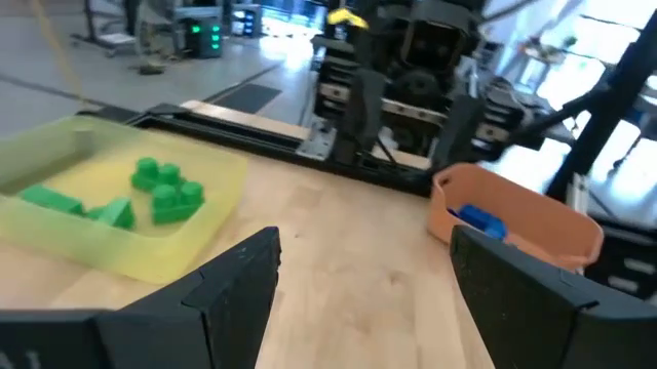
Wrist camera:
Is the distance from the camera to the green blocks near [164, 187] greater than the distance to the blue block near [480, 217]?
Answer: no
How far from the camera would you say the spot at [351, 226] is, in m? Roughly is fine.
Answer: 0.47 m
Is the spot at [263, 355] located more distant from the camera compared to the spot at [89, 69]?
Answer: no
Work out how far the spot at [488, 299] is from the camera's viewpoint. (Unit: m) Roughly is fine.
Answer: 0.08 m
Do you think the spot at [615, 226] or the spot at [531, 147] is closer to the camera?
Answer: the spot at [615, 226]
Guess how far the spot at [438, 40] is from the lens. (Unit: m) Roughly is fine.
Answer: 0.27 m
